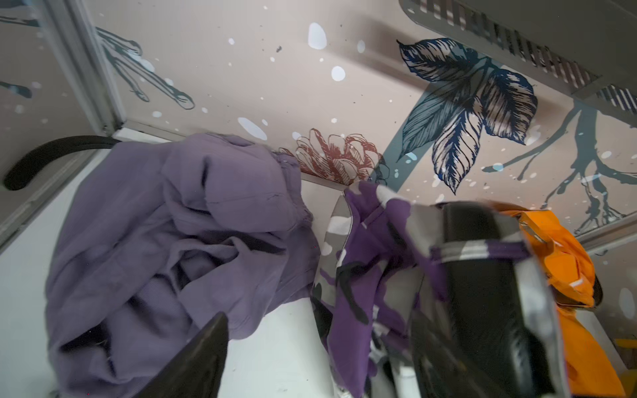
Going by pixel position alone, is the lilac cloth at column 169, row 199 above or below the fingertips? Above.
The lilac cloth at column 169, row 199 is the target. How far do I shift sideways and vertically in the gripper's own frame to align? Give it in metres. 0.205 metres to the left / 0.058 metres down.
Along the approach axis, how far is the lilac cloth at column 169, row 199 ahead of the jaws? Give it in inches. Roughly 8.4 inches.
